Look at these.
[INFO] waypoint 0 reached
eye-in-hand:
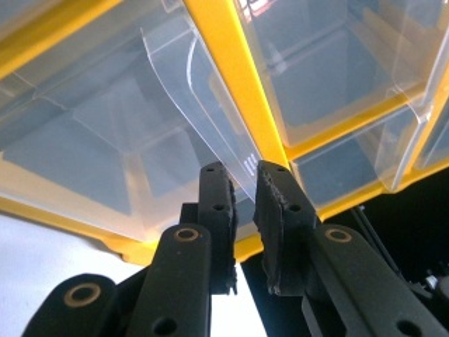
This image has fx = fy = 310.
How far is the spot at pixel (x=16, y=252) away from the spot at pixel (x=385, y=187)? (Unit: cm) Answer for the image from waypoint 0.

About 27.2 cm apart.

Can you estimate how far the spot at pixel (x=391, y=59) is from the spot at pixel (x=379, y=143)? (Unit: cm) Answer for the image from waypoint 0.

My estimate is 8.0 cm.

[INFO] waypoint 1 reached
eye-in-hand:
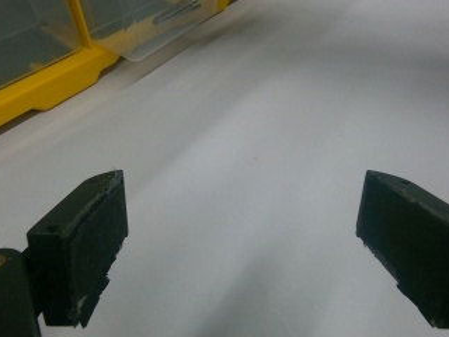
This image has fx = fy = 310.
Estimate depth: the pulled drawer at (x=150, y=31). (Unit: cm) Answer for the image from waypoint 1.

Approximately 24.5 cm.

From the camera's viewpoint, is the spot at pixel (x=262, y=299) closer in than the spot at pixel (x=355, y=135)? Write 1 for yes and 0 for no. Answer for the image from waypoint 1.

1

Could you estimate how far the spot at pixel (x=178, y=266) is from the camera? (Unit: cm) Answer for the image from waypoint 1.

17.1 cm from the camera.

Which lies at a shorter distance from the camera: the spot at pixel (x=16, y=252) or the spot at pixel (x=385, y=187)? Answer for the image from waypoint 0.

It looks like the spot at pixel (x=16, y=252) is nearer.

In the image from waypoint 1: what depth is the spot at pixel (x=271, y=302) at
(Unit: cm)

16.2 cm from the camera.

